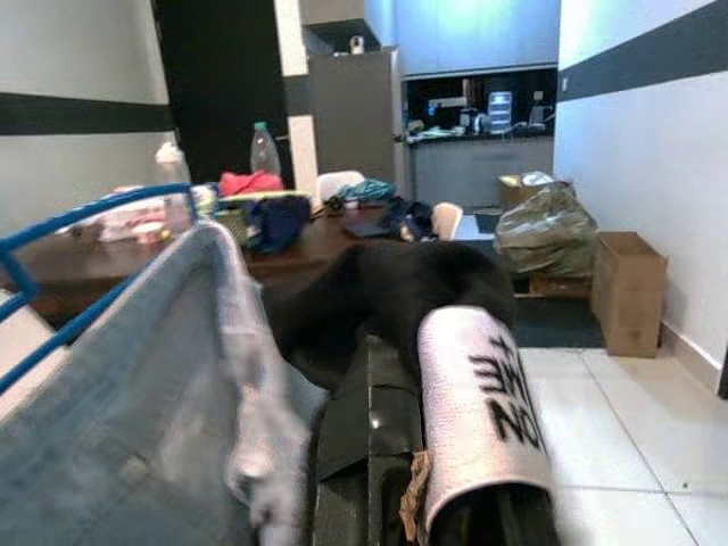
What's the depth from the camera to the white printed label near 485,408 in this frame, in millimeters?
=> 63mm
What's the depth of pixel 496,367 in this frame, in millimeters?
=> 69mm
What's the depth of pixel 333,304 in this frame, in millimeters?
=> 116mm
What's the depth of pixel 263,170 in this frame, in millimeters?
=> 1295mm
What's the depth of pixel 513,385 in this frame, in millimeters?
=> 68mm
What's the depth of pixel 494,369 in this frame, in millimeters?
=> 69mm
